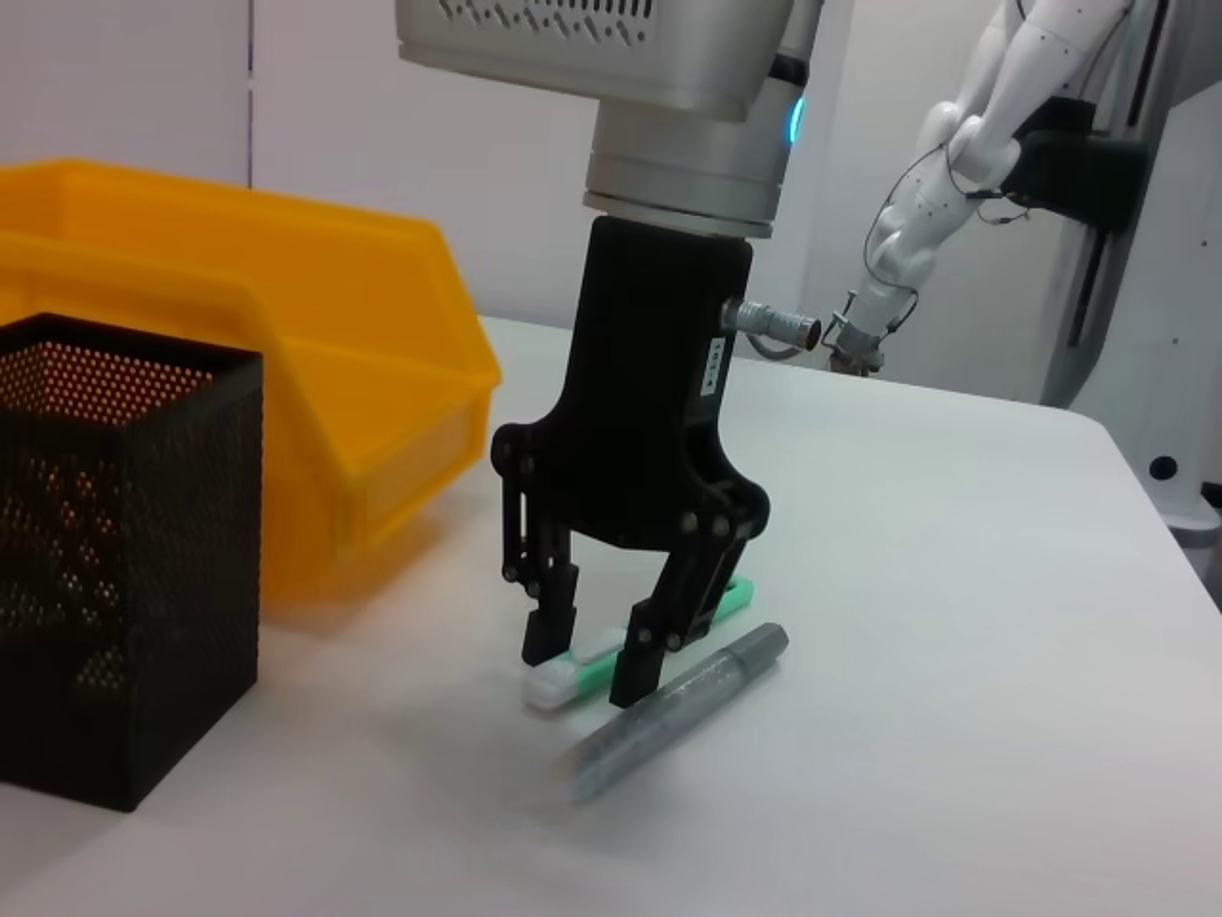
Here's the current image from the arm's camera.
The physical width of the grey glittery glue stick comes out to 1.6cm.
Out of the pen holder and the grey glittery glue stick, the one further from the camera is the grey glittery glue stick.
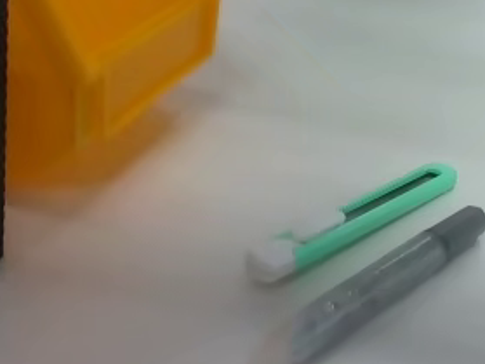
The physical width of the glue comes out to 1.6cm.
